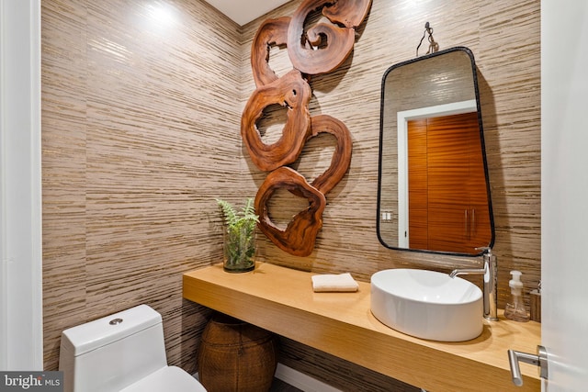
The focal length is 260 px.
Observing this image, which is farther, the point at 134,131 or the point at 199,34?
the point at 199,34

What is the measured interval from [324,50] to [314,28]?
15cm

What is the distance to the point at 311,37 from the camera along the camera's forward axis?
1607mm

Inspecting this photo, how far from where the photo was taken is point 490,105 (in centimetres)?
117

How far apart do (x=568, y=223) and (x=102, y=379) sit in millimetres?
1615

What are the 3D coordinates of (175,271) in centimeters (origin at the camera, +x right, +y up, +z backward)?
(-72, -46, -161)

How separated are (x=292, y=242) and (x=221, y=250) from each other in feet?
1.79

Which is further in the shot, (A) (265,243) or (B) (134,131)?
(A) (265,243)

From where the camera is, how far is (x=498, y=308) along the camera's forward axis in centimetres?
117

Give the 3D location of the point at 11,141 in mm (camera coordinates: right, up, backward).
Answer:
(-590, 113, -548)

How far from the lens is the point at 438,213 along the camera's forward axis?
49.5 inches

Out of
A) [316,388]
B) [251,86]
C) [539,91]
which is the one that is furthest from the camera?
[251,86]

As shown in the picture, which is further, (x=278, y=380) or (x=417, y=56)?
(x=278, y=380)

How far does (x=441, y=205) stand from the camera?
4.10 ft

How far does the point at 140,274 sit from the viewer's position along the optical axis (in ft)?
4.74

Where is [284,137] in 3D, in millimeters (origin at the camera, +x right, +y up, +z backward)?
(-63, 386, -1725)

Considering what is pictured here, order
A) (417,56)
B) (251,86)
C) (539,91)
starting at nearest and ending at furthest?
(539,91) → (417,56) → (251,86)

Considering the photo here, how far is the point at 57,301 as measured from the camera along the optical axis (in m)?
1.17

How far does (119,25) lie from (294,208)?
1.39 meters

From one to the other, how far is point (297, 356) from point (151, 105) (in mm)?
1800

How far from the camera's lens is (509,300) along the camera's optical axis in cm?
113

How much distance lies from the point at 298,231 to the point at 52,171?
1.25 metres

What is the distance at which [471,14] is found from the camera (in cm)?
121
